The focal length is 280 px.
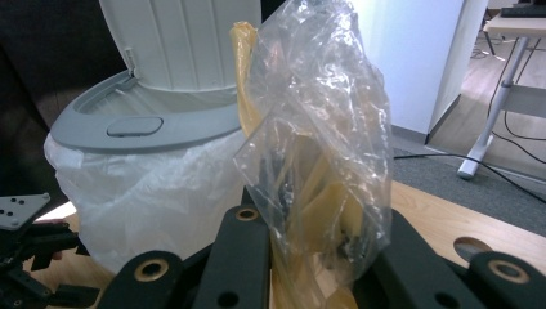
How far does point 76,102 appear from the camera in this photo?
0.253m

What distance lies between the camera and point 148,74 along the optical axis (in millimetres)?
332

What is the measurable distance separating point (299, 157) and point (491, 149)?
2.004 metres

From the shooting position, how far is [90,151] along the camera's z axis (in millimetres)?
196

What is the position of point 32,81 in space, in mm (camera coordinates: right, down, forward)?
(-812, -245, 942)

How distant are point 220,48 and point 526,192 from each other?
165.2cm

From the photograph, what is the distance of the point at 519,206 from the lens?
125.5 cm

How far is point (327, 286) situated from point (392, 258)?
20 millimetres

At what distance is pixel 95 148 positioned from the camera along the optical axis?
194 millimetres

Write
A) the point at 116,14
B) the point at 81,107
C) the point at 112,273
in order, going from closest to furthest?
the point at 81,107
the point at 116,14
the point at 112,273

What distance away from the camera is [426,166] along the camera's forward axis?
1.536m

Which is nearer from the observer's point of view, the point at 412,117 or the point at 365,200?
the point at 365,200

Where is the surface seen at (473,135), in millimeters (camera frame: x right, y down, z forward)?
(1259, -115, 1742)

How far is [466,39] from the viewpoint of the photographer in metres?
1.608

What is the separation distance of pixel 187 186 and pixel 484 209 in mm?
1496

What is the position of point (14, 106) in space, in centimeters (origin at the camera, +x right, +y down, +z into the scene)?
(-86.1, -16.0, 92.9)

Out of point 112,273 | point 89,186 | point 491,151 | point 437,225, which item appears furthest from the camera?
point 491,151

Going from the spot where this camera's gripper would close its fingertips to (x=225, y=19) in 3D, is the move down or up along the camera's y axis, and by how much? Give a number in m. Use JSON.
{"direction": "up", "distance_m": 0.148}

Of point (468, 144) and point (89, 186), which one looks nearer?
point (89, 186)

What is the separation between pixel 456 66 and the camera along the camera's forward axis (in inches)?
65.49

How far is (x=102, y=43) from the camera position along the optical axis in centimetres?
104.3

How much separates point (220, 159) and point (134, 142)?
0.061 m

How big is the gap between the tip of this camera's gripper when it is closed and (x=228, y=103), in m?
0.249

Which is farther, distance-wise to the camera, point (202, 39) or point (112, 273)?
point (112, 273)

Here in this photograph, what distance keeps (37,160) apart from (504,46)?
174.86 inches

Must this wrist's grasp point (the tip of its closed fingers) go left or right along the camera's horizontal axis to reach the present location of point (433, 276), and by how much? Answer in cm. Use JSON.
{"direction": "right", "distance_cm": 2.4}

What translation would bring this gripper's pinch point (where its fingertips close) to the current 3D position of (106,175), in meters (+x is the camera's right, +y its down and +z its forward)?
(-0.126, 0.009, 0.084)
